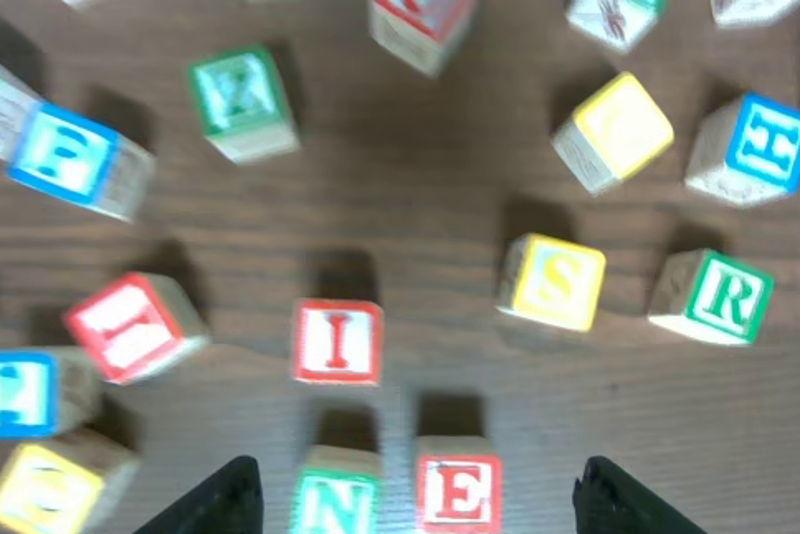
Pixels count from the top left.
From the jaws, how far left or right is the green cube located at (x=237, y=83), in centimetres? Round it. 6 centimetres left
In 3D, how far are the fingertips from the yellow cube located at (x=552, y=271), in centimetres? Round it. roughly 13 centimetres
I need the approach-axis distance from the fingertips to the green cube located at (x=237, y=83). (in centimetres) Round it. roughly 14 centimetres
